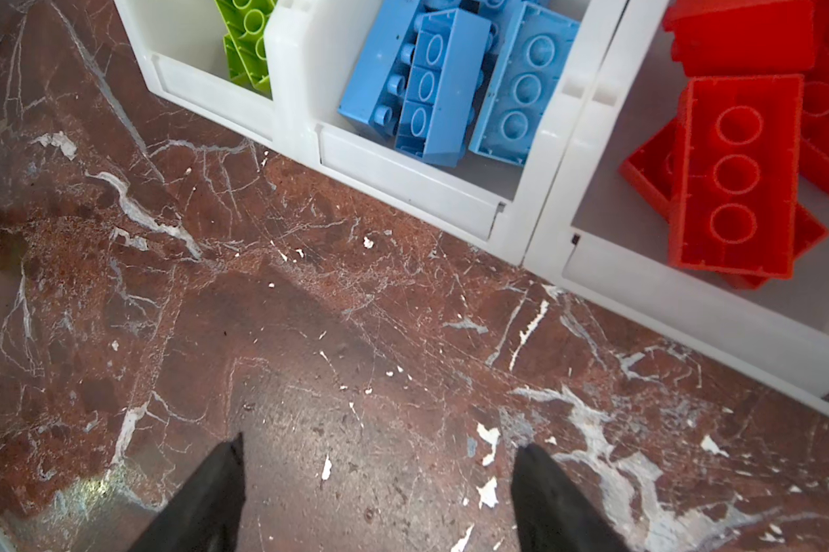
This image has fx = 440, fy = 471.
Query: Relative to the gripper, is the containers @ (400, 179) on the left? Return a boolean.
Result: false
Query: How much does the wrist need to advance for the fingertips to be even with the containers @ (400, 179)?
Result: 12.5 cm
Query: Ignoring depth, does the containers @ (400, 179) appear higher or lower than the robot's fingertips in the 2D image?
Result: higher
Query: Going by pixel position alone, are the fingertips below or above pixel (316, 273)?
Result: below
